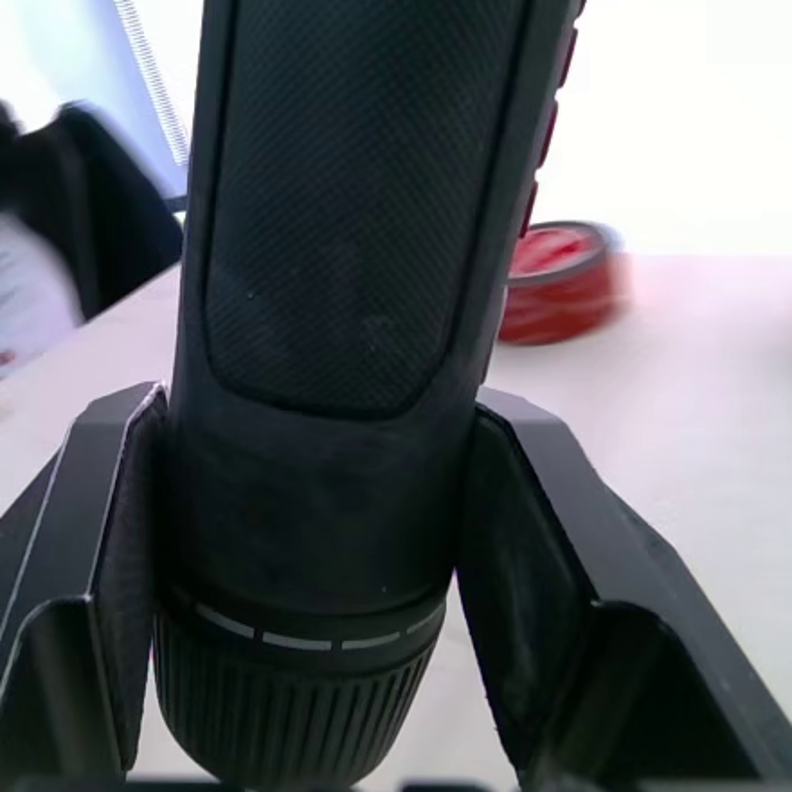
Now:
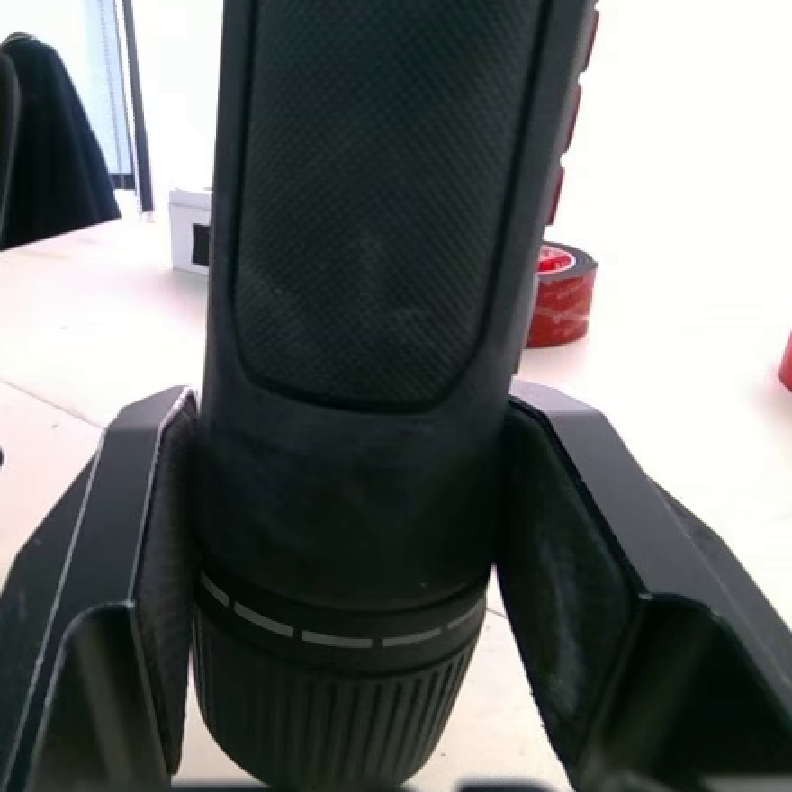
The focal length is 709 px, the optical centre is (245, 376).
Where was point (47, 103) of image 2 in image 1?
[105, 161]
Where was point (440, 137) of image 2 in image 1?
on the gripper
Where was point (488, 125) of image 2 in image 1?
on the gripper
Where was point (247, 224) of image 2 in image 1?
on the gripper
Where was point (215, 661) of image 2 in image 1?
on the gripper
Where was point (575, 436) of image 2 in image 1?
on the gripper
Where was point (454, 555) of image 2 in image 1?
on the gripper
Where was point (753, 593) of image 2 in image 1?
on the gripper
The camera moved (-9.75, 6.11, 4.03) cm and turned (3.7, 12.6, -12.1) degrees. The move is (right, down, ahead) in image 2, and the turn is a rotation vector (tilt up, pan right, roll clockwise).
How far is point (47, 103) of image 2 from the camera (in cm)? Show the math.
In image 1: (105, 161)
Lens distortion: small
With the camera's turn undone = (105, 161) rotated by (-3.7, -12.6, 12.1) degrees = (-14, 156)
Shift in x = -14 − 47 = -61 px
Pixels from centre = -14 − 245 = -259 px
Depth = (focal length × move right − pixels from centre × move ahead) ÷ shift = (709 × (-9.75) − (-259) × 4.03) ÷ (-61) = (-6912.75 − (-1043.77)) ÷ (-61) = -5868.98 ÷ (-61) = 96.2 cm
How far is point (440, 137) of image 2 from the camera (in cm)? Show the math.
In image 1: it moves with the camera, so can't triangulate
Depth ≈ 6.2 cm
